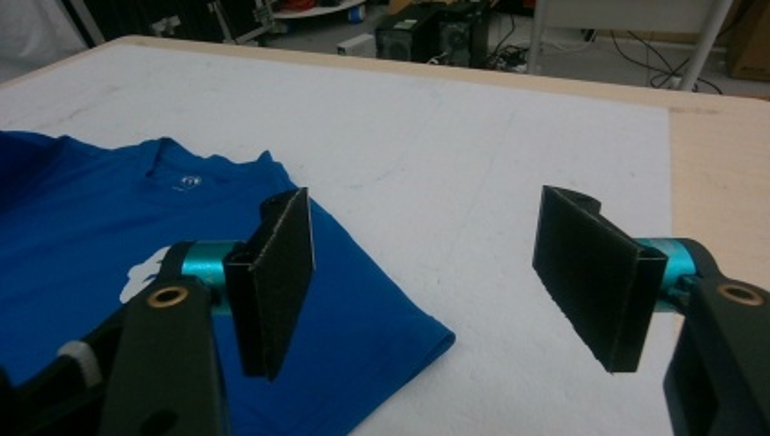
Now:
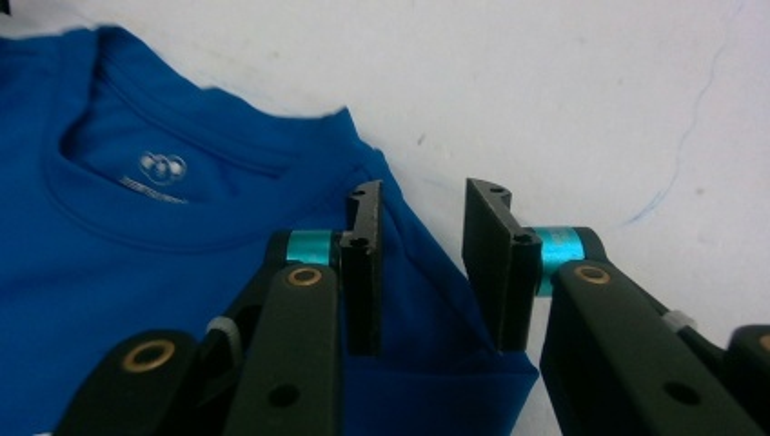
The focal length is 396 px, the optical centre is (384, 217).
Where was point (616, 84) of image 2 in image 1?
[378, 143]
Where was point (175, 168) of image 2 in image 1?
[196, 181]
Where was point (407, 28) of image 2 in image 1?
[299, 133]
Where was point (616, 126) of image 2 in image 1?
[376, 155]
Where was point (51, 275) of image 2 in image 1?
[138, 221]
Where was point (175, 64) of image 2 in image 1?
[193, 153]
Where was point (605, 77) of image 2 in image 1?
[375, 141]
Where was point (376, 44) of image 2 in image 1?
[285, 139]
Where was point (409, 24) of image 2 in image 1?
[300, 132]
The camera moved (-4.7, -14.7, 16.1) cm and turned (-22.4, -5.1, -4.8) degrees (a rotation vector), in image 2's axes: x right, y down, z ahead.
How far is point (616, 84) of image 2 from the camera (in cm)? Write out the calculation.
In image 1: (378, 143)
Lens distortion: small
Without the rotation = (378, 143) rotated by (22.4, 5.1, 4.8) degrees = (430, -39)
Parallax in x = 430 - 616 = -186 px
Pixels from centre = 430 - 384 = 46 px
Depth = (focal length × move right - pixels from centre × move ahead) / parallax = (396 × (-4.7) - 46 × 16.1) / (-186) = (-1861.2 - 740.6) / (-186) = -2601.8 / (-186) = 14.0 cm
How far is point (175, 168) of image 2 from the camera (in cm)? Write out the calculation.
In image 1: (196, 181)
Lens distortion: small
Without the rotation = (196, 181) rotated by (22.4, 5.1, 4.8) degrees = (228, -1)
Parallax in y = -1 - 168 = -169 px
Pixels from centre = -1 - 217 = -218 px
Depth = (focal length × move down - pixels from centre × move ahead) / parallax = (396 × (-14.7) - (-218) × 16.1) / (-169) = (-5821.2 - (-3509.8)) / (-169) = -2311.4 / (-169) = 13.7 cm
